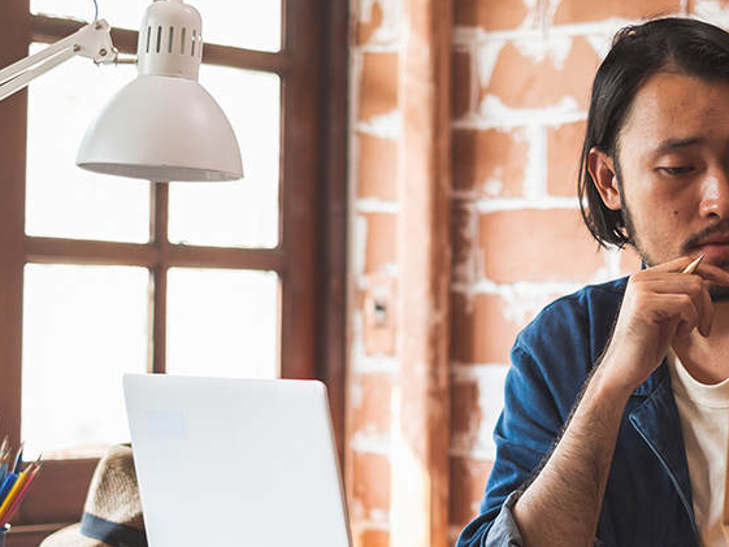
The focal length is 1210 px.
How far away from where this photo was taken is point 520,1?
2.17 m

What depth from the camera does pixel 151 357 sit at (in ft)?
7.44

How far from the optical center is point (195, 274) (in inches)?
91.8

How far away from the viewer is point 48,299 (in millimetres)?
2164

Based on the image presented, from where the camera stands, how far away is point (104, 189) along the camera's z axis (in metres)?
2.23

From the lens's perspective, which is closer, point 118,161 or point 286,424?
point 286,424

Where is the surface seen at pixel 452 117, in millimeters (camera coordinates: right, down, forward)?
(164, -290, 2257)

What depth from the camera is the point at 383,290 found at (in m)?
2.34

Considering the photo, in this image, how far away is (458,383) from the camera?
2.24 m

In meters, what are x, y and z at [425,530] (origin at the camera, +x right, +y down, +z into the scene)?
(0.11, 0.47, 2.18)

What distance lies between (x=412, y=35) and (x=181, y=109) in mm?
842

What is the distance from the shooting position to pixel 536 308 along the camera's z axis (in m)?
2.14

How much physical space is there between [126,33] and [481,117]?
666 millimetres

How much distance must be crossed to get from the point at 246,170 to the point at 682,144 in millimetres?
1128

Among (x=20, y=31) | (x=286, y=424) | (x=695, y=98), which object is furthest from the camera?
(x=20, y=31)

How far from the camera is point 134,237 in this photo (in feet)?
7.42

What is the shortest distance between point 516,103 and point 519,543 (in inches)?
40.6

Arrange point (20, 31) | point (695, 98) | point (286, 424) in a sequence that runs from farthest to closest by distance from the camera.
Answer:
point (20, 31) → point (695, 98) → point (286, 424)

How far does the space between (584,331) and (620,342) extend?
0.60ft

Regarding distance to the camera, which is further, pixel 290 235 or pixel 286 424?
pixel 290 235

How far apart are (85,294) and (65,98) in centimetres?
35

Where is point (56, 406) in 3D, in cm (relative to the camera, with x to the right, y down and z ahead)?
(-55, 24, 219)

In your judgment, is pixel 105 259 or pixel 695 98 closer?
pixel 695 98
